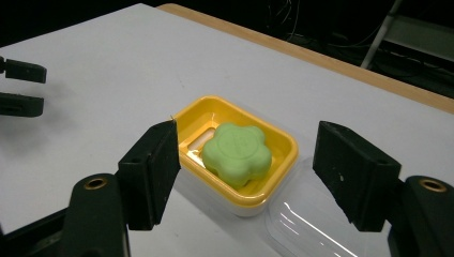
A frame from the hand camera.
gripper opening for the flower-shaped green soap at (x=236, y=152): 2 in
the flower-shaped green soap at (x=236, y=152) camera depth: 8 in
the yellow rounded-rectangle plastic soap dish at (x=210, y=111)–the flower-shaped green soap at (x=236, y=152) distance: 4 in
